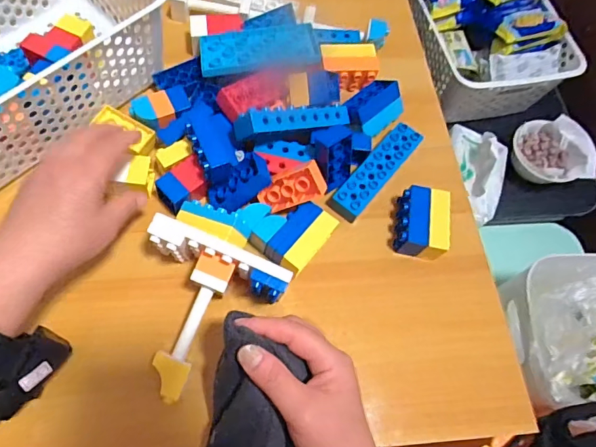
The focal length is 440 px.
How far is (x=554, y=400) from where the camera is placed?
0.487 meters

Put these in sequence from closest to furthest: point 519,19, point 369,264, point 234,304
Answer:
point 234,304 → point 369,264 → point 519,19

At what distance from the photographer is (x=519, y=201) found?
867mm

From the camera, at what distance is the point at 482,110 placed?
0.768m

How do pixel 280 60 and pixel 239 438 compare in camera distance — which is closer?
pixel 239 438

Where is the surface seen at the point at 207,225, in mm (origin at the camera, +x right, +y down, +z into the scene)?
(-82, 2, 385)

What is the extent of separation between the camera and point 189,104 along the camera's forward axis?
461 mm

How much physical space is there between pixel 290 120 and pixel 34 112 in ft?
0.783

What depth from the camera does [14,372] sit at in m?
0.299

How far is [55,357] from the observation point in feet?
1.071

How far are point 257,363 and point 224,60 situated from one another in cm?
33.4

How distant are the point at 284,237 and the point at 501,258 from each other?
61.4 cm

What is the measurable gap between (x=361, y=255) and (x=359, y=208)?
0.158ft

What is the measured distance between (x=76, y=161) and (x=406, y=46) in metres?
0.435

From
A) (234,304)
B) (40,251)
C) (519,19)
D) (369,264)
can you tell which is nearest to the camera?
(40,251)

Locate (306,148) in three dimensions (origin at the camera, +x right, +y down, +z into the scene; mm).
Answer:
(6, -76, 458)

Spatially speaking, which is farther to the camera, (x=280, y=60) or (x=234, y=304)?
(x=280, y=60)

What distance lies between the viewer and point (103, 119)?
0.450 m

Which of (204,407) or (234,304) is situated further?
(234,304)

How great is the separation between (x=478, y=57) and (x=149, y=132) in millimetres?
544

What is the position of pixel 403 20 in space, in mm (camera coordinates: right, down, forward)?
(129, -257, 592)

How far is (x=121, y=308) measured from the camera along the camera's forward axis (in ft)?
1.295

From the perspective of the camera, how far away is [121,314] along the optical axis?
0.393 meters
